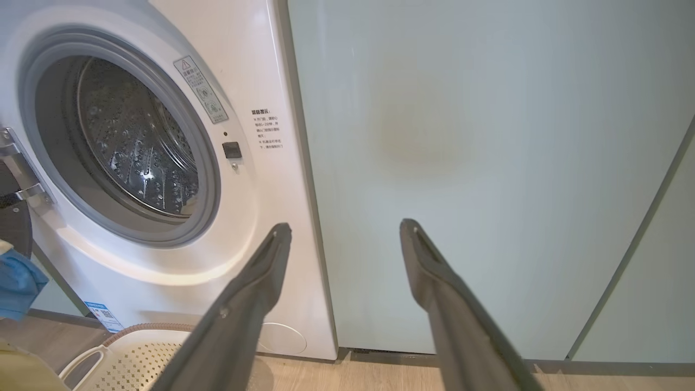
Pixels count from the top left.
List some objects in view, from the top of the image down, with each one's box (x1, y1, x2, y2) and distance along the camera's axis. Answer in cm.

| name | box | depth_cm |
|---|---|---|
| white washing machine | [0, 0, 337, 360] | 44.1 |
| pale green cabinet | [289, 0, 695, 360] | 28.0 |
| beige plastic laundry basket | [59, 323, 194, 391] | 51.5 |

